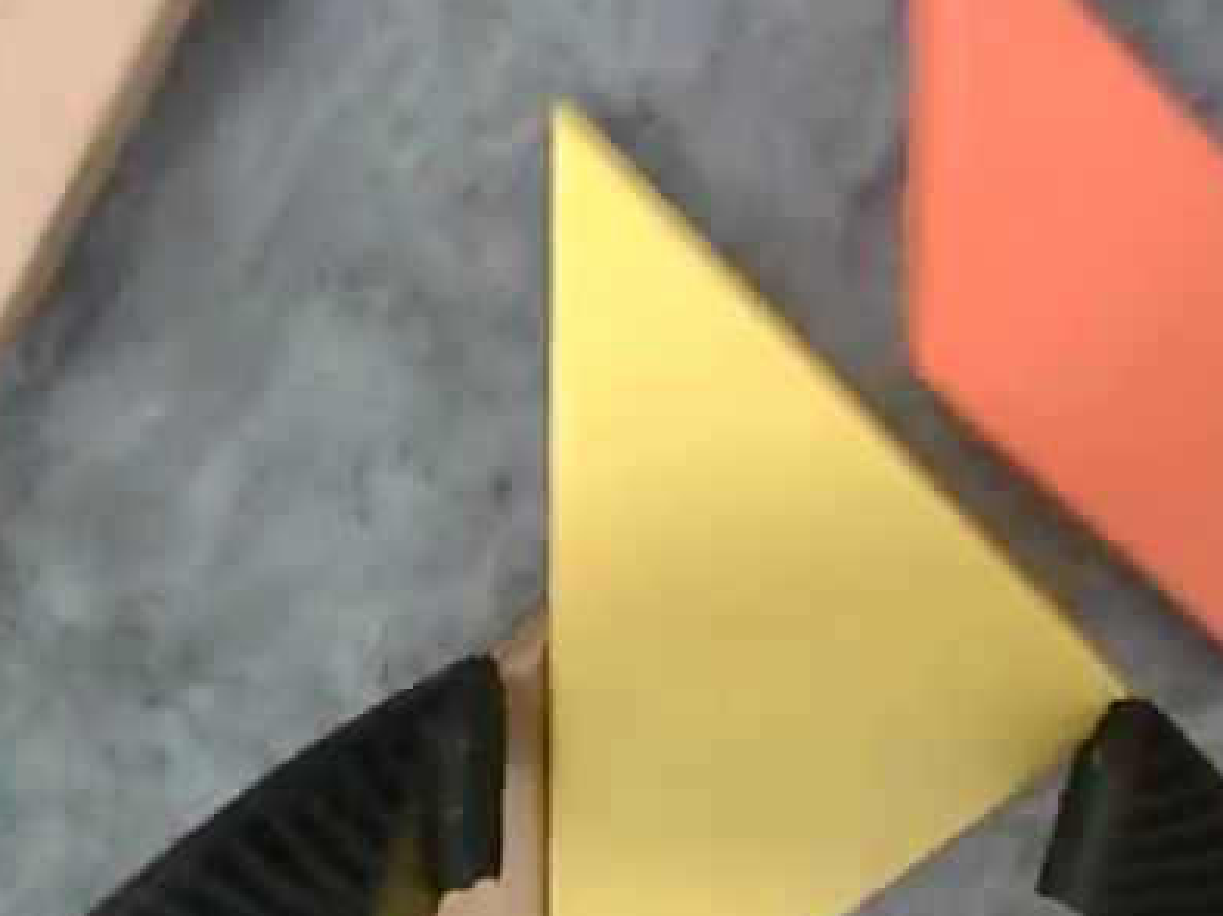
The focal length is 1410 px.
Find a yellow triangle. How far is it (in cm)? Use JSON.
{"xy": [805, 675], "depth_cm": 11.4}
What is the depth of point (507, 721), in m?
0.118
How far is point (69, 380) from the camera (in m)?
0.118
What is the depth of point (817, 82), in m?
0.106
